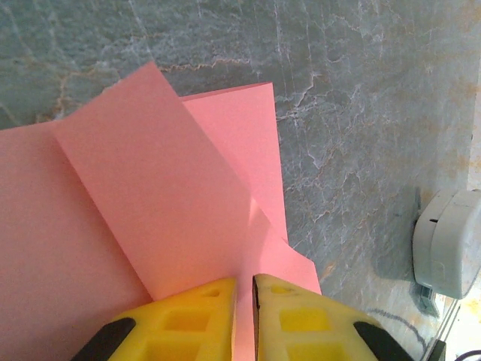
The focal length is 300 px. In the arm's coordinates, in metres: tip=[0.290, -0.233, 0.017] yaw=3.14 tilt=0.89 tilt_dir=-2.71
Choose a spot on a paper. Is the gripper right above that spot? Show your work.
Paper: pixel (150, 189)
Where the gripper would land: (240, 290)
Offset right in the image ≈ -0.028 m
Offset up in the image ≈ 0.035 m
Image right, in the arm's axes = (cos(yaw), sin(yaw)) = (cos(3.14), sin(3.14)) = (-1.000, 0.002)
Image up, in the arm's axes = (-sin(yaw), cos(yaw)) = (-0.002, -1.000)
Move = offset right · image right + offset up · image up = -0.028 · (-1.000, 0.002) + 0.035 · (-0.002, -1.000) = (0.028, -0.035) m
New position = tip + move = (0.290, -0.233) + (0.028, -0.035) = (0.318, -0.268) m
Distance to move = √(0.028² + (-0.035)²) = 0.045 m
Lined up (within 0.02 m)? 0.045 ≥ 0.02, so no
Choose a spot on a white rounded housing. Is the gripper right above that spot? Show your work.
White rounded housing: pixel (449, 241)
Where the gripper would land: (240, 290)
Offset right in the image ≈ 0.238 m
Offset up in the image ≈ -0.040 m (measured in the arm's xy plane; from this camera angle, the point appears above the landing spot)
Image right, in the arm's axes = (cos(yaw), sin(yaw)) = (cos(3.14), sin(3.14)) = (-1.000, 0.002)
Image up, in the arm's axes = (-sin(yaw), cos(yaw)) = (-0.002, -1.000)
Move = offset right · image right + offset up · image up = 0.238 · (-1.000, 0.002) + (-0.040) · (-0.002, -1.000) = (-0.238, 0.040) m
New position = tip + move = (0.290, -0.233) + (-0.238, 0.040) = (0.052, -0.193) m
Distance to move = √((-0.238)² + 0.040²) = 0.241 m
Lined up (within 0.02 m)? 0.241 ≥ 0.02, so no
